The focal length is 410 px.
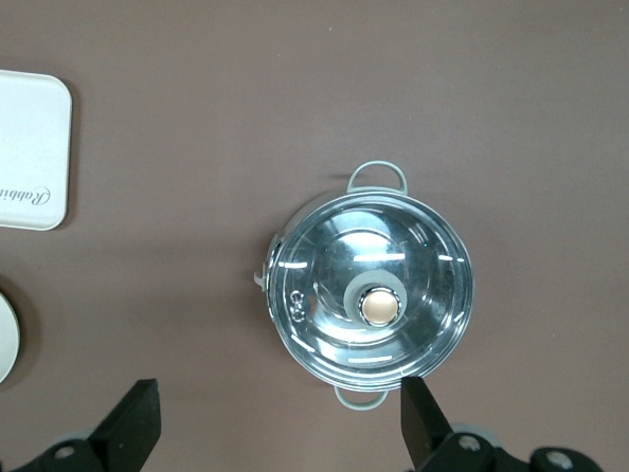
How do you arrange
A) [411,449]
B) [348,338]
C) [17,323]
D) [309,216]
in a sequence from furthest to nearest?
[17,323] > [348,338] > [309,216] > [411,449]

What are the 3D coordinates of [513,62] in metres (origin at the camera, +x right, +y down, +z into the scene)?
(0.285, -0.249, 0.590)

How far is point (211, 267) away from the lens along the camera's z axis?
23.92 inches

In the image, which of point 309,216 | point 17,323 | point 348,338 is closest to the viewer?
point 309,216

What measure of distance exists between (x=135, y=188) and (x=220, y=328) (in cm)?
24.3

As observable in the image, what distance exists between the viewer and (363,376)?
0.506 metres

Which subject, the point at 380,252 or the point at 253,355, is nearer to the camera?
the point at 380,252

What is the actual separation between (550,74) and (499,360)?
432mm

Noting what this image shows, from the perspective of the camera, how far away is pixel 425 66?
1.925 feet

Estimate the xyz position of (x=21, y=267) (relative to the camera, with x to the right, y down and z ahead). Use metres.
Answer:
(-0.438, 0.047, 0.600)

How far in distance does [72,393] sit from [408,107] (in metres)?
0.667

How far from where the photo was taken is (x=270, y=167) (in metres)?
0.595

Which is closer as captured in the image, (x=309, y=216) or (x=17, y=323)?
(x=309, y=216)

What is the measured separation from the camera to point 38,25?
566 millimetres

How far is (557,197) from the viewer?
0.611 metres

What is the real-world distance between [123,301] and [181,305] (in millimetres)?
88

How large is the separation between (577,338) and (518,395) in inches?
5.00

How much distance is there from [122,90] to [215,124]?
0.463 feet

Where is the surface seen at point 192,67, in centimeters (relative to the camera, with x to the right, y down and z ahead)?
(-17.4, -24.1, 57.8)

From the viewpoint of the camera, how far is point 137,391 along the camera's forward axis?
137mm

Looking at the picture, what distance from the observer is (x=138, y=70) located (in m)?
0.576

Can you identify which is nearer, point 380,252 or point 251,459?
point 380,252

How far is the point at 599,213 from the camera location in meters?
0.615
